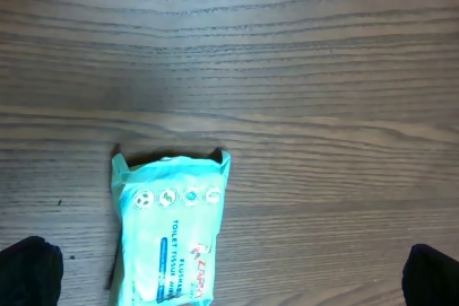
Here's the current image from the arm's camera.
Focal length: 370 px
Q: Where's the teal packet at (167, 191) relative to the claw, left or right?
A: Left
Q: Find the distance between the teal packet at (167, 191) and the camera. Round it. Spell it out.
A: Nine inches
